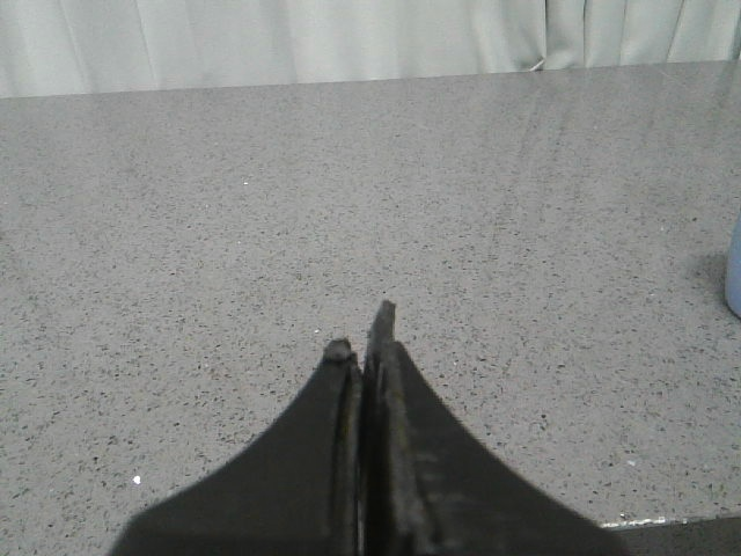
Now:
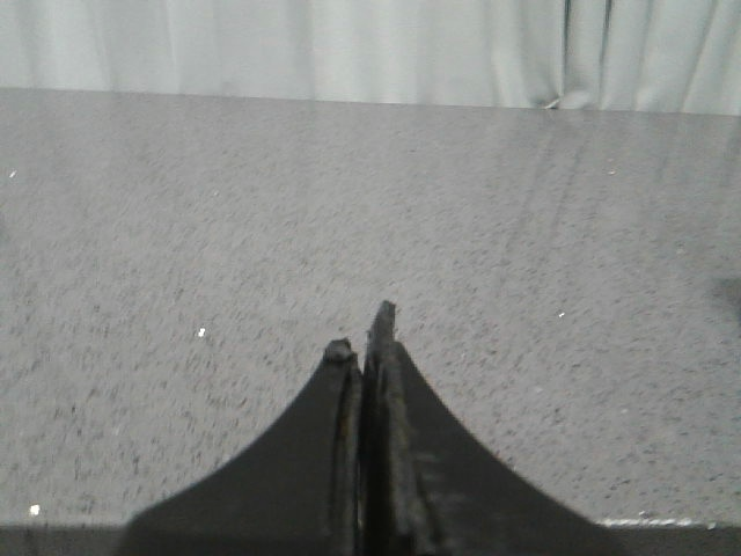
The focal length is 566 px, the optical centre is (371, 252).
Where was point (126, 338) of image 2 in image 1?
[136, 378]
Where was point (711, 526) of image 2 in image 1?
[684, 521]
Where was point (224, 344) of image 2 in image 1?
[228, 377]
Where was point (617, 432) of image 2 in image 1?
[600, 434]
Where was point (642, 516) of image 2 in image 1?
[621, 517]
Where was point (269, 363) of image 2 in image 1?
[272, 393]
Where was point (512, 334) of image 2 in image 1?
[500, 337]
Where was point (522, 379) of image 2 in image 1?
[511, 386]
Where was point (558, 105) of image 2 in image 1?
[543, 67]
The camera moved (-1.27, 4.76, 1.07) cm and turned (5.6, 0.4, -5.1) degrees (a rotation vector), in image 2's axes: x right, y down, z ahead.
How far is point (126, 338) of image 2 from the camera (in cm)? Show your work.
In image 1: (136, 378)
Lens distortion: small
Corrected for the turn = (136, 378) rotated by (-5.6, -0.4, 5.1) degrees = (112, 415)
Shift in y = 415 − 338 = 77 px
Pixels from centre = 415 − 252 = 163 px
Depth = (focal length × move down − pixels from centre × move ahead) / shift = (566 × 4.76 − 163 × 1.07) / 77 = (2694.16 − 174.41) / 77 = 2519.75 / 77 = 32.7 cm
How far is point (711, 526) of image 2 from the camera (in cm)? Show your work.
In image 1: (684, 521)
Lens distortion: small
Corrected for the turn = (684, 521) rotated by (-5.6, -0.4, 5.1) degrees = (667, 620)
Shift in y = 620 − 526 = 94 px
Pixels from centre = 620 − 252 = 368 px
Depth = (focal length × move down − pixels from centre × move ahead) / shift = (566 × 4.76 − 368 × 1.07) / 94 = (2694.16 − 393.76) / 94 = 2300.4 / 94 = 24.5 cm
